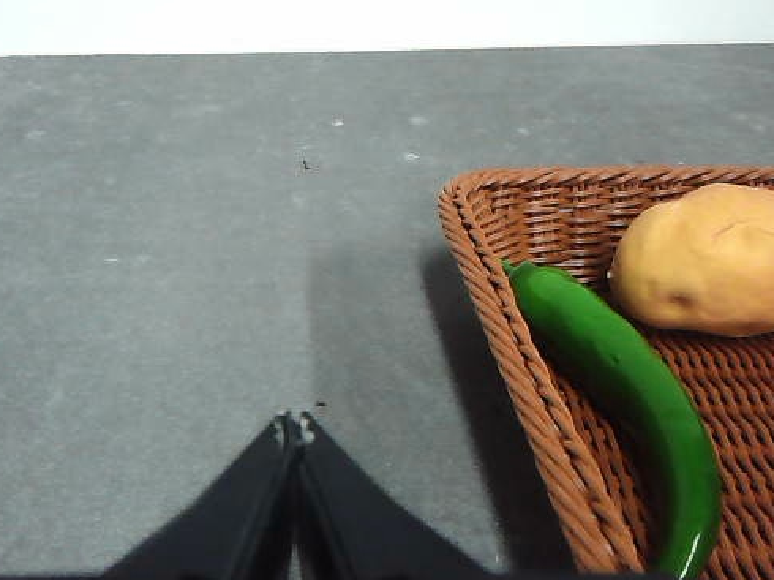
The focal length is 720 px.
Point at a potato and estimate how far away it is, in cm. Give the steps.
Pixel: (705, 258)
Endpoints: (696, 188), (696, 331)
Size in pixels = 331 - 188 = 143 px
True size ≈ 6.2 cm
Distance = focal length × true size / size in pixels = 720 × 6.2 / 143 = 31.2 cm
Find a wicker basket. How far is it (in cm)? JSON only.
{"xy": [534, 370], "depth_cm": 23.6}
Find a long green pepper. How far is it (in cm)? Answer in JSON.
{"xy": [619, 386], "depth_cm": 26.2}
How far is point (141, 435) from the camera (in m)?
0.289
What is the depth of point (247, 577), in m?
0.083
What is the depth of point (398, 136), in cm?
53.5
